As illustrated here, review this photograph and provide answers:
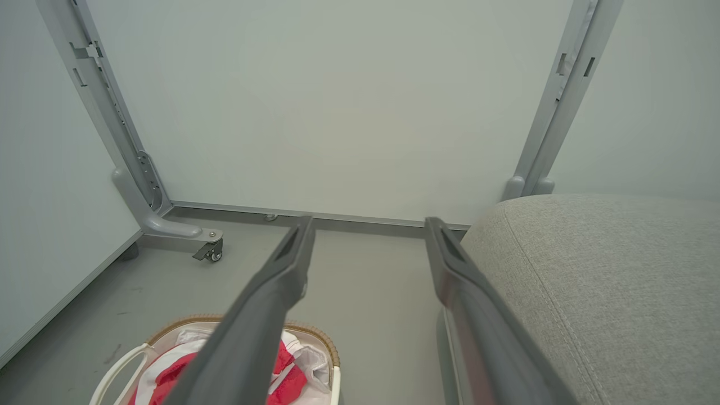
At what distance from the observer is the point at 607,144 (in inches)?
23.02

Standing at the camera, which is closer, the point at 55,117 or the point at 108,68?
the point at 55,117

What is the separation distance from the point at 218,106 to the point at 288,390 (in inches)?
23.67

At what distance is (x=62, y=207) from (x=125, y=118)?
269 millimetres

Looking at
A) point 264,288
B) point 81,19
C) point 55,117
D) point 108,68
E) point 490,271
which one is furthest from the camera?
point 108,68

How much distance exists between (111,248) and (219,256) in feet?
0.771

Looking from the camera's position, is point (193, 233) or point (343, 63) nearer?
point (343, 63)

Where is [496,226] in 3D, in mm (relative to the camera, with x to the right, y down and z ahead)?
(189, 35, 378)

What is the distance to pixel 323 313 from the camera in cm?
61.2

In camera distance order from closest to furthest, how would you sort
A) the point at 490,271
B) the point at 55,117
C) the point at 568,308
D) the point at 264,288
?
the point at 264,288 < the point at 568,308 < the point at 490,271 < the point at 55,117

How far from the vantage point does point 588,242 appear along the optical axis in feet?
0.975

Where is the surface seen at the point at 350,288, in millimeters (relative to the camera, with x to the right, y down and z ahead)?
(-21, 213, 668)

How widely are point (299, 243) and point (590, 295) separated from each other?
0.957 feet

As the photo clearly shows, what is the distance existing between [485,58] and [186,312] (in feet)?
2.711

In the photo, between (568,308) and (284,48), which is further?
(284,48)

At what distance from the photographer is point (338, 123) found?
63.1 centimetres

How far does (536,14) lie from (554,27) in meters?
0.043

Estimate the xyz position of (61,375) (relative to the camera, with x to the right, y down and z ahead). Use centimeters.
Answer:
(-57.1, 33.4, 48.6)

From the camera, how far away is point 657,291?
234mm

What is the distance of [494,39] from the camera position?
0.508 metres

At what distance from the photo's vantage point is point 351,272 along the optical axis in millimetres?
710

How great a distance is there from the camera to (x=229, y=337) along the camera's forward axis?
62 mm

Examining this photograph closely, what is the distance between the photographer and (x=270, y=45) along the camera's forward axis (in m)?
0.555
